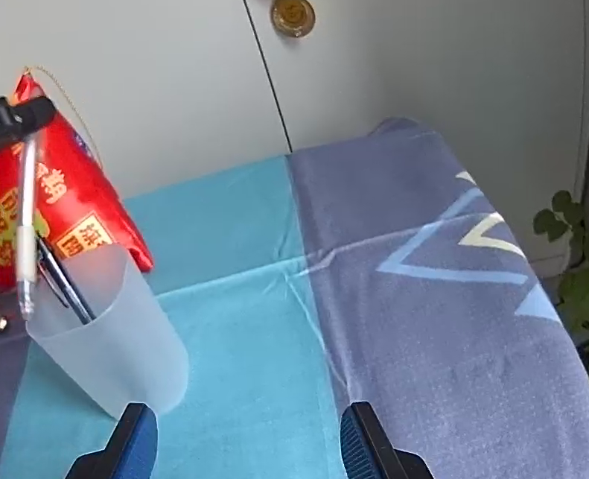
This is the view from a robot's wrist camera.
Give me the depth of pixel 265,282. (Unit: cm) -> 34.4 centimetres.
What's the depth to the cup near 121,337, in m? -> 0.230 metres.
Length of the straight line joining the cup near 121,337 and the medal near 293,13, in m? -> 0.497 metres.
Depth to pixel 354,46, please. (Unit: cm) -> 61.5 centimetres.
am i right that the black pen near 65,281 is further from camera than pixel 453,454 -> Yes.
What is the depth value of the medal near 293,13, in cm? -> 56.4 centimetres.
